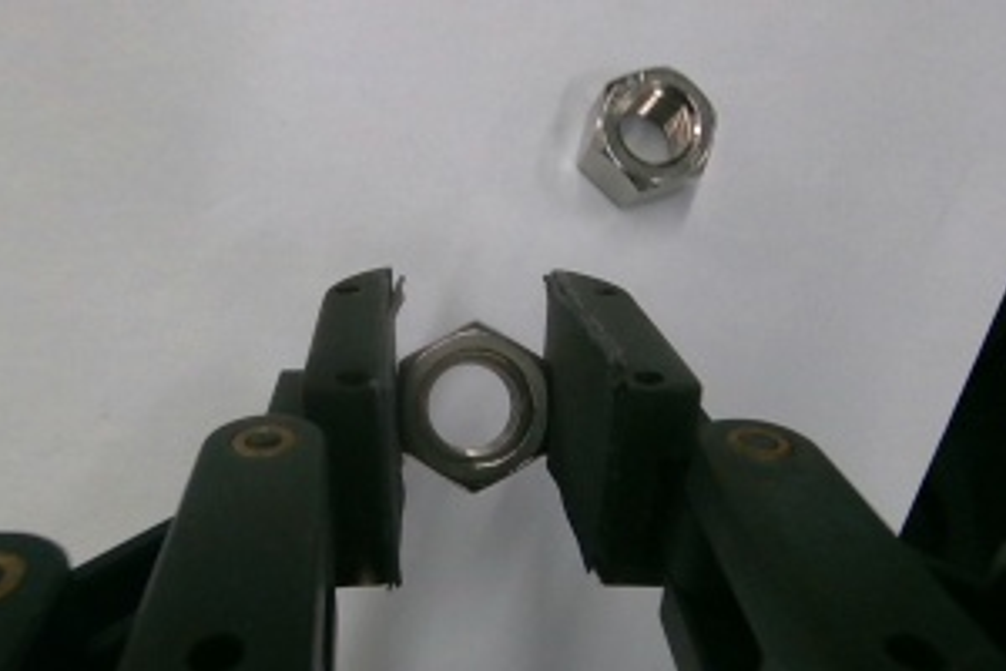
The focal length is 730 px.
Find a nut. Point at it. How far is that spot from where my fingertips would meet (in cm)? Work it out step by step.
Where the fingertips would meet: at (461, 371), depth ≈ 10.8 cm
Nut: at (652, 112), depth ≈ 13.4 cm
Forward = object depth - fingertip depth = 13.4 - 10.8 = 2.6 cm
Right of the fingertips ≈ 3.6 cm
Down from the fingertips ≈ -4.9 cm
Distance = √(forward² + right² + down²) = √(2.6² + 3.6² + (-4.9)²) = 6.6 cm
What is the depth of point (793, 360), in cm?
14.1
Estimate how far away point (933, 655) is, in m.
0.06
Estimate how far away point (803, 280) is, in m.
0.14
